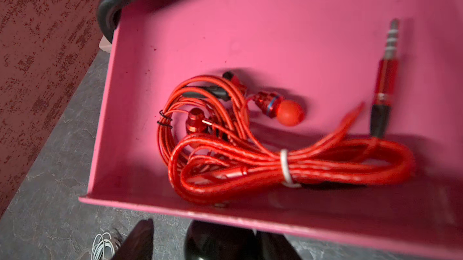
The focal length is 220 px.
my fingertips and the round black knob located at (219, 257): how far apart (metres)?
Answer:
The fingertips are 0.016 metres from the round black knob located at (219, 257).
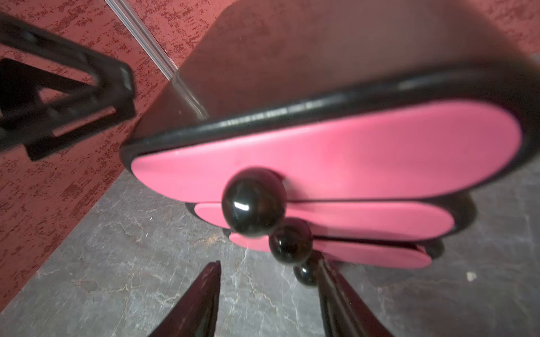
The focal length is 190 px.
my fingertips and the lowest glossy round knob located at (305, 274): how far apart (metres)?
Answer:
The fingertips are 0.085 metres from the lowest glossy round knob located at (305, 274).
